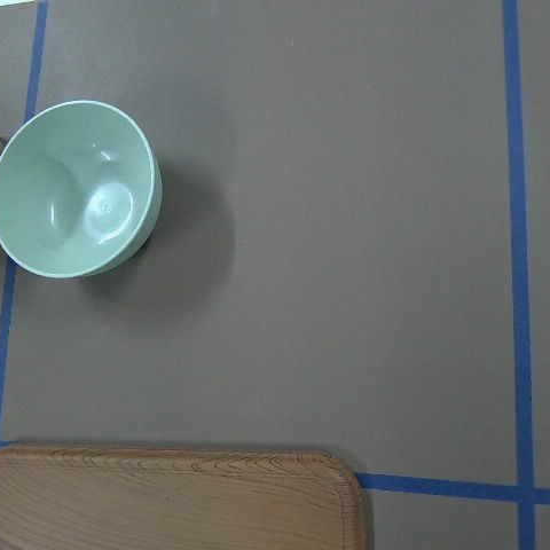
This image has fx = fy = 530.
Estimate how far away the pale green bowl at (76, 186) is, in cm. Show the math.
Physical size ≈ 13.2 cm
Edges: (75, 101), (75, 275)
Apparent size = 275 - 101 = 174 px
Depth = focal length · physical size / apparent size = 530 · 13.2 / 174 = 40.2 cm
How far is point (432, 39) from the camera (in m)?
0.402
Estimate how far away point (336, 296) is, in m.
0.388
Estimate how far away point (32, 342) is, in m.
0.439
